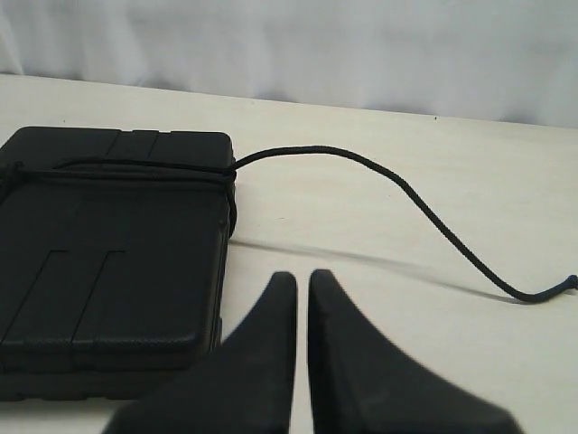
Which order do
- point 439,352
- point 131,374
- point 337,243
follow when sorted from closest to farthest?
point 131,374, point 439,352, point 337,243

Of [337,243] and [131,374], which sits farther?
[337,243]

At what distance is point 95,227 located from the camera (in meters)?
0.332

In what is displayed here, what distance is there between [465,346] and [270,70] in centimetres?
51.3

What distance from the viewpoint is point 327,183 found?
52.4 centimetres

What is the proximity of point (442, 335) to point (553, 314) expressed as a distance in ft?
0.338

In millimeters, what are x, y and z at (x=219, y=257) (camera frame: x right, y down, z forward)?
(-50, 41, 321)

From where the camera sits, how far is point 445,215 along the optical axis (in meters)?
0.483

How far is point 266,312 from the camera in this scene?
91 mm

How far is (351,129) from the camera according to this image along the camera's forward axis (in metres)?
0.654

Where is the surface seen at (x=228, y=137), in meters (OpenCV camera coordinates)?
(-0.062, -0.064, 0.459)

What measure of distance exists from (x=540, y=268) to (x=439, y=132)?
29.2cm

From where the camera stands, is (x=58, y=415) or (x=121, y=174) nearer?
(x=58, y=415)

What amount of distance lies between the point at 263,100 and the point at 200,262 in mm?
469

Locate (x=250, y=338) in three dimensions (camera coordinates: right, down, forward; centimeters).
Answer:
(-0.7, 2.5, 8.1)

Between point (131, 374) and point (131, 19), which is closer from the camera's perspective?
point (131, 374)

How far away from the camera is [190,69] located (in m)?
0.732

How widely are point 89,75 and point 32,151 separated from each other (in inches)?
16.18

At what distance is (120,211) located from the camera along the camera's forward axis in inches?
13.75

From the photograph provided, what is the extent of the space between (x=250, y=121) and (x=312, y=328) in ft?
1.911

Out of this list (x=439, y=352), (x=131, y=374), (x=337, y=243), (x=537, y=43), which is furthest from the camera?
(x=537, y=43)

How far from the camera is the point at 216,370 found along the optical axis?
0.228 feet

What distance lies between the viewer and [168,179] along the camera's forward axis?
377 millimetres
